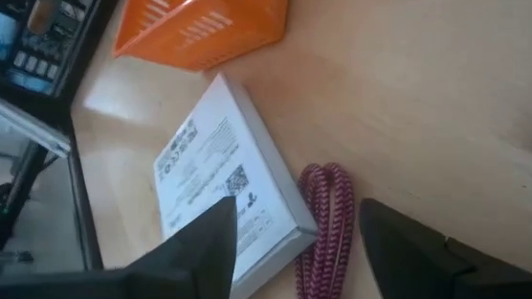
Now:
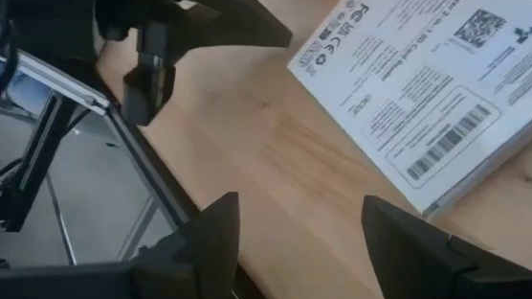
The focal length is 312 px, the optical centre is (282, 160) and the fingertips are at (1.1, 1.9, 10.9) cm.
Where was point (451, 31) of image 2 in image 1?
[225, 177]
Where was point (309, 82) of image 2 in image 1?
[158, 187]
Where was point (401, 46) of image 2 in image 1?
[202, 178]
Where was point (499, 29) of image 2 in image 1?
[244, 188]
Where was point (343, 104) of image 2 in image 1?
[168, 216]
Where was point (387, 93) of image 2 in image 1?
[187, 218]
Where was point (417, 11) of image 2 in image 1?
[216, 149]
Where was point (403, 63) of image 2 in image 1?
[199, 195]
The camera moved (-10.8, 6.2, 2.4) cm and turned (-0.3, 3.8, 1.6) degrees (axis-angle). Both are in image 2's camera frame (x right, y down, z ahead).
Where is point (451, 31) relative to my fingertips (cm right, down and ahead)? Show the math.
In image 1: (225, 177)
Lens distortion: small
With the camera's turn undone = (225, 177) rotated by (0.3, -3.8, -1.6) degrees = (204, 177)
Shift in x = 204 - 451 = -247 px
Pixels from centre = 204 - 282 = -78 px
Depth = (focal length * move right - pixels from centre * move ahead) / shift = (312 * (-10.8) - (-78) * 2.4) / (-247) = (-3369.6 - (-187.2)) / (-247) = -3182.4 / (-247) = 12.9 cm
Right of the camera = (x - centre x) * depth / focal length = (451 - 282) * 12.9 / 312 = 7.0 cm
Down from the camera = (y - centre y) * depth / focal length = (31 - 160) * 12.9 / 312 = -5.3 cm
From the fingertips = (right, down, depth) - fingertips = (7.0, -5.3, 12.9) - (1.1, 1.9, 10.9) = (5.9, -7.2, 2.0) cm
Would closing now pinch that exact spot? no
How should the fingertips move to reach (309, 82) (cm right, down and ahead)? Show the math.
In image 1: (158, 187)
Lens distortion: small
With the camera's turn undone = (158, 187) rotated by (0.3, -3.8, -1.6) degrees = (134, 190)
Shift in x = 134 - 309 = -175 px
Pixels from centre = 134 - 282 = -148 px
Depth = (focal length * move right - pixels from centre * move ahead) / shift = (312 * (-10.8) - (-148) * 2.4) / (-175) = (-3369.6 - (-355.2)) / (-175) = -3014.4 / (-175) = 17.2 cm
Right of the camera = (x - centre x) * depth / focal length = (309 - 282) * 17.2 / 312 = 1.5 cm
Down from the camera = (y - centre y) * depth / focal length = (82 - 160) * 17.2 / 312 = -4.3 cm
From the fingertips = (right, down, depth) - fingertips = (1.5, -4.3, 17.2) - (1.1, 1.9, 10.9) = (0.4, -6.2, 6.3) cm
Would closing now pinch that exact spot? no
